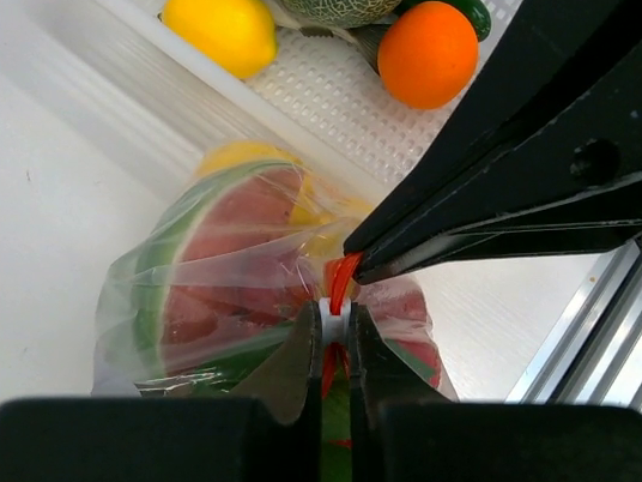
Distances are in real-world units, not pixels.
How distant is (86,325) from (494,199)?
326 millimetres

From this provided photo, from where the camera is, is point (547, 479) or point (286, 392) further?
point (286, 392)

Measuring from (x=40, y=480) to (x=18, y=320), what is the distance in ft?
1.21

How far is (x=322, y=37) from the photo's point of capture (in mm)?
411

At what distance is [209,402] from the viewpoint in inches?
1.59

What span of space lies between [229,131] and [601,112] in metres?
0.34

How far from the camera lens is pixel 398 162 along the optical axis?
38.9 centimetres

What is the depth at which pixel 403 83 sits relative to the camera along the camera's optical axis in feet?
1.18

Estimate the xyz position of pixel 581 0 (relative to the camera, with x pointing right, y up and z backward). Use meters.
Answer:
(0.043, 0.040, -0.076)

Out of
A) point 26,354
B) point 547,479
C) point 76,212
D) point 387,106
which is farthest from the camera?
point 387,106

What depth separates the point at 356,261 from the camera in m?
0.14

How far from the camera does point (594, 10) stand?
0.07 metres

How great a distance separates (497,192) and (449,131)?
19 mm

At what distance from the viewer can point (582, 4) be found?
0.250 ft

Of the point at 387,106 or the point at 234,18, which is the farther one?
the point at 387,106

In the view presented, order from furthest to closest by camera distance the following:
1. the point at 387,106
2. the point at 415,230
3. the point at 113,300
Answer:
the point at 387,106 > the point at 113,300 > the point at 415,230

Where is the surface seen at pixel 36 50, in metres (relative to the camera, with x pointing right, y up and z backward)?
(-0.231, 0.155, -0.396)

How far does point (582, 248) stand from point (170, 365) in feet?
0.43

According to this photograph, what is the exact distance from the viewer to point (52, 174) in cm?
37.0

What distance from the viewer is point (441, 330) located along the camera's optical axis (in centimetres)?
35.8

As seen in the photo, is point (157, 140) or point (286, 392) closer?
point (286, 392)

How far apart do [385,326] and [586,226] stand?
0.07 m

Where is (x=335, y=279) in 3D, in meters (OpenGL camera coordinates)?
(0.005, -0.012, -0.142)
